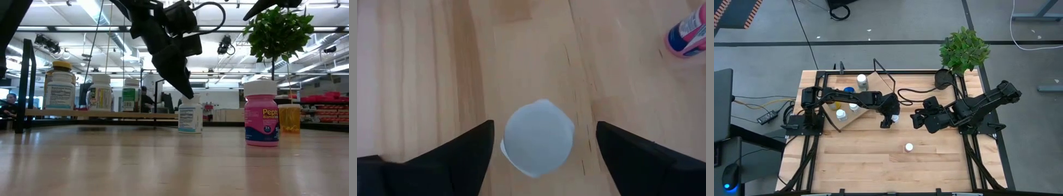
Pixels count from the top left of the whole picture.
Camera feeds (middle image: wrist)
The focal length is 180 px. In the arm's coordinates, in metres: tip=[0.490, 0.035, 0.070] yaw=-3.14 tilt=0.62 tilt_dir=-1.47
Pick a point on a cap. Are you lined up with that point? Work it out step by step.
Cap: pixel (538, 138)
Spot straight below the gripper: (549, 130)
Error right in the picture: about -0.007 m
Error up in the picture: about -0.005 m
Picture right, in the arm's axes = (cos(yaw), sin(yaw)) = (cos(-3.14), sin(-3.14)) = (-1.000, -0.002)
Picture up, in the arm's axes = (-sin(yaw), cos(yaw)) = (0.002, -1.000)
Move = error right * picture right + error up * picture up = -0.007 * (-1.000, -0.002) + (-0.005) * (0.002, -1.000) = (0.007, 0.005) m
Goal = tip + move = (0.490, 0.035) + (0.007, 0.005) = (0.497, 0.040) m
Length of the move = sqrt(0.007^2 + 0.005^2) = 0.009 m
Lined up (within 0.02 m)? 0.009 < 0.02, so yes
